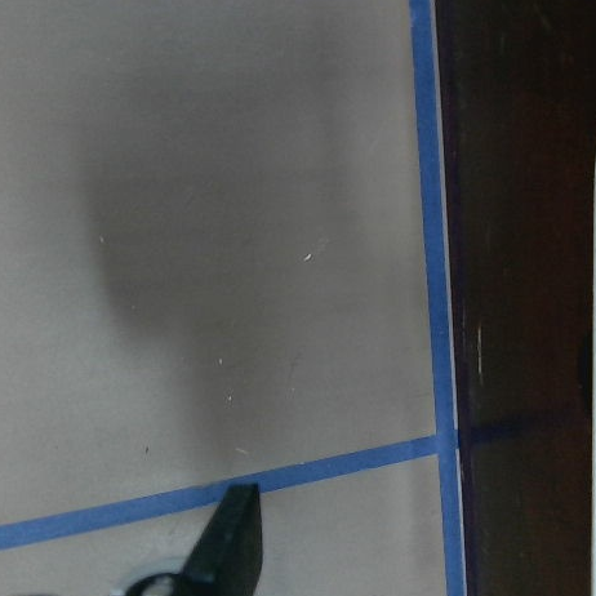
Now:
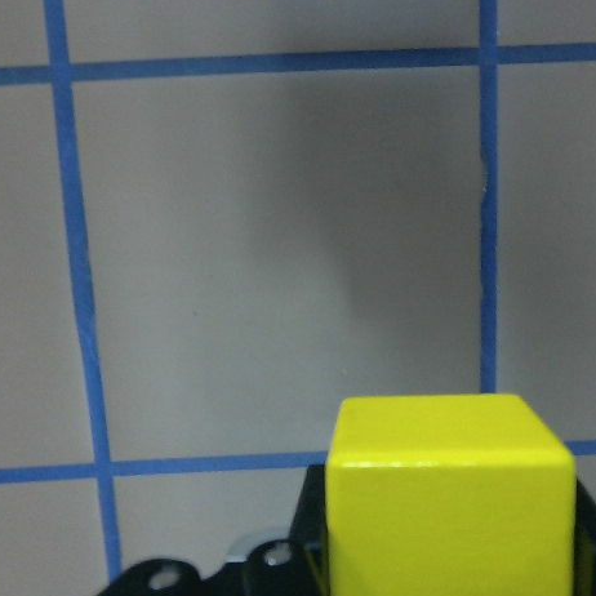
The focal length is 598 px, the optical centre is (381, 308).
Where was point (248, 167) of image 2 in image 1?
out of view
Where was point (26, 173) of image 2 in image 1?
out of view
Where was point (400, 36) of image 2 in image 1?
out of view
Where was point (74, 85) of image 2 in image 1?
out of view
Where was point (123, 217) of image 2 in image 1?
out of view
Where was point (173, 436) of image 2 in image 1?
out of view
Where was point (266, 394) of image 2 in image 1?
out of view
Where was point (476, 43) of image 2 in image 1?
out of view
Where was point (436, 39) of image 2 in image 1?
out of view
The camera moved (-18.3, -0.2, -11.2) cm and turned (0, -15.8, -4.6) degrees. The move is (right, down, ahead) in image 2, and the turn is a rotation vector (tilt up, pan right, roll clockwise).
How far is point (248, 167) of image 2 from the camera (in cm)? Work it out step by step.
Same point in image 1: out of view, so can't triangulate
Estimated depth ≈ 34.1 cm
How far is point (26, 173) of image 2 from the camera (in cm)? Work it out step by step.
Same point in image 1: out of view, so can't triangulate
Estimated depth ≈ 33.5 cm
